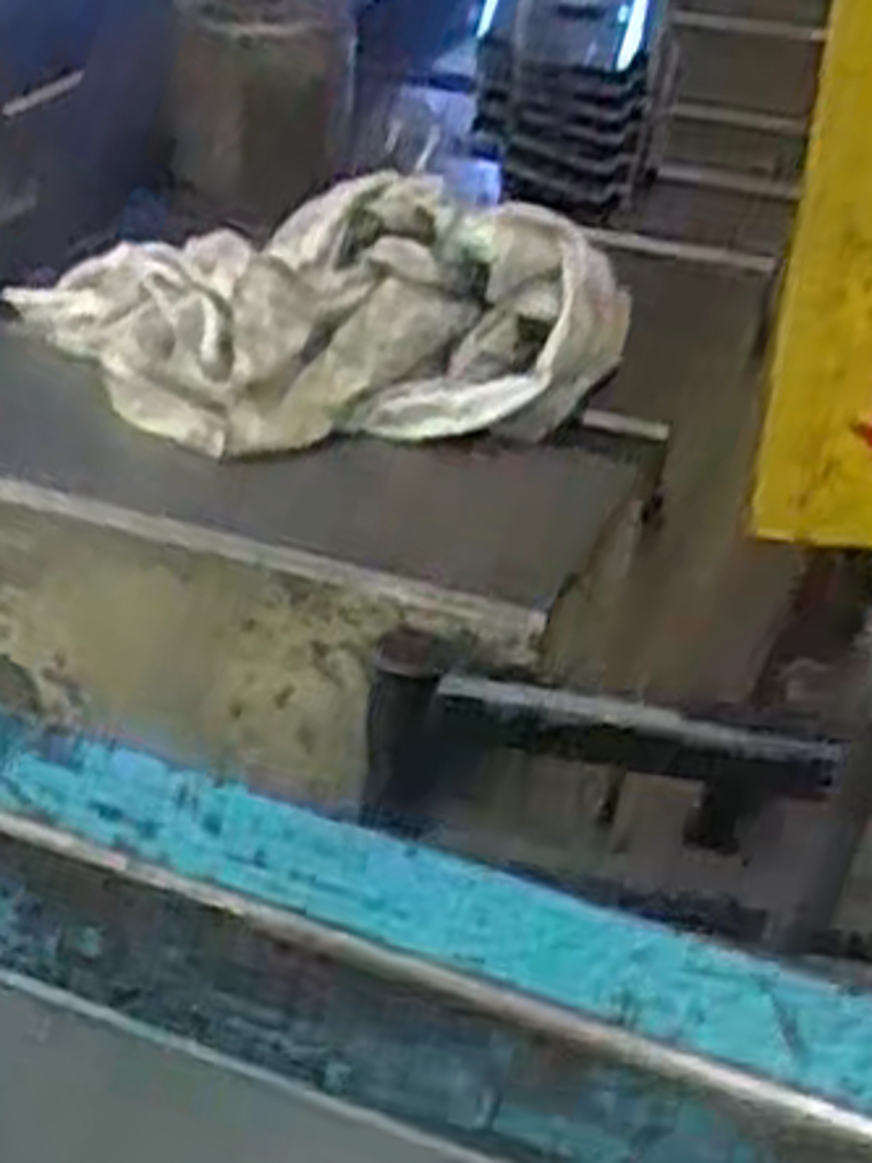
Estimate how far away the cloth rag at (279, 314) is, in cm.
65.5
